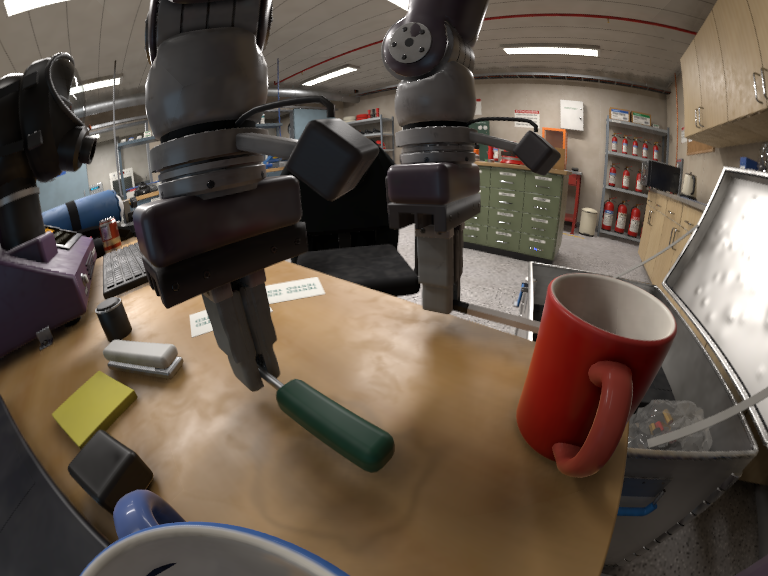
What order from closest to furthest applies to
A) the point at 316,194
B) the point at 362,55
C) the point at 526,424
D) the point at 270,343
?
the point at 526,424
the point at 270,343
the point at 316,194
the point at 362,55

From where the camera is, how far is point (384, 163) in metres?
1.284

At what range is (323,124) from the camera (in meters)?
0.090

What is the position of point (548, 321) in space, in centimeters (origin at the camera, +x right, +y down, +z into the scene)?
(8.3, 1.7, 13.4)

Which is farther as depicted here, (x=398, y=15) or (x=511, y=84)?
(x=511, y=84)

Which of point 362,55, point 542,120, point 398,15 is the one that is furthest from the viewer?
point 542,120

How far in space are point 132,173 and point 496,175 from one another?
7270 millimetres

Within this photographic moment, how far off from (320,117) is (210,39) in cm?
661.4

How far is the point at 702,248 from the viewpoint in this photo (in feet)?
1.913

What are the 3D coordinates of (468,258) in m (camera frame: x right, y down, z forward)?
(0.772, -0.270, 2.639)

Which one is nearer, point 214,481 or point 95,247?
point 214,481

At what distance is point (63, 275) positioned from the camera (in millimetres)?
251

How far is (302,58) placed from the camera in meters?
3.112

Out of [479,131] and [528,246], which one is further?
[479,131]

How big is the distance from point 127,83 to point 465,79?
4.550 meters

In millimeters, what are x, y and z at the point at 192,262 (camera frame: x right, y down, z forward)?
(-93, -12, 123)

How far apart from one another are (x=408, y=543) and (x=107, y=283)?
0.604m

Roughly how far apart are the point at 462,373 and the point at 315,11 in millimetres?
3181

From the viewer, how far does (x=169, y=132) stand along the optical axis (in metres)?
0.104

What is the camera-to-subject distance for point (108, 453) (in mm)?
104

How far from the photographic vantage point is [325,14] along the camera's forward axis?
6.403 ft

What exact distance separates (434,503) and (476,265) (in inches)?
97.95

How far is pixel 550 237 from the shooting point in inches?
89.69
